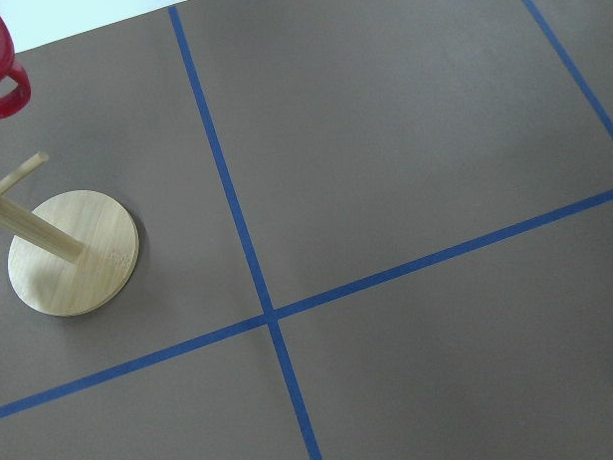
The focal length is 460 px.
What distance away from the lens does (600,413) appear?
0.400 m

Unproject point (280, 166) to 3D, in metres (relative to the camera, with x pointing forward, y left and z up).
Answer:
(0.488, 0.028, 0.067)

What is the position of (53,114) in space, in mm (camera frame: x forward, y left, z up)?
(519, 285, 130)

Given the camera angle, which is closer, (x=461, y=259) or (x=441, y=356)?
(x=441, y=356)

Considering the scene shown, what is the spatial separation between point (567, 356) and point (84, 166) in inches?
20.24

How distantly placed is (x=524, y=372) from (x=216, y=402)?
0.277 m

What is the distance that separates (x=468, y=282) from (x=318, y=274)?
0.142 m

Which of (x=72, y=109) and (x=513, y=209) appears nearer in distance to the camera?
(x=513, y=209)

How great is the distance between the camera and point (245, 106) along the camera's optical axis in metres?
0.513

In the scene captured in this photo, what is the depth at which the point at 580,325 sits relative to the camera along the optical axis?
425 millimetres

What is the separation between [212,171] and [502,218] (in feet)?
0.981

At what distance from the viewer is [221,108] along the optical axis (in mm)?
514

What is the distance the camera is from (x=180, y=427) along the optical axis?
16.11 inches

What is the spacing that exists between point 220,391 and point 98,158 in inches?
10.99

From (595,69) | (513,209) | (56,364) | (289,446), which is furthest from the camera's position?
(595,69)

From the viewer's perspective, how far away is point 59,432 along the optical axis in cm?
41.1

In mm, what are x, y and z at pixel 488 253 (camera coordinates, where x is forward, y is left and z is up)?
(450, -176, -23)

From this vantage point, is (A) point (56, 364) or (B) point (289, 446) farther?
(A) point (56, 364)

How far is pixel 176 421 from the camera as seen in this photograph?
0.411 metres

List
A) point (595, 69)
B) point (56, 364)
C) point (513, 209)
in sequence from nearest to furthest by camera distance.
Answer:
point (56, 364), point (513, 209), point (595, 69)

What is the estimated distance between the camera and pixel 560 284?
0.437m

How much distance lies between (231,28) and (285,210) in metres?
0.242

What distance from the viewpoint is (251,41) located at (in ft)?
1.775
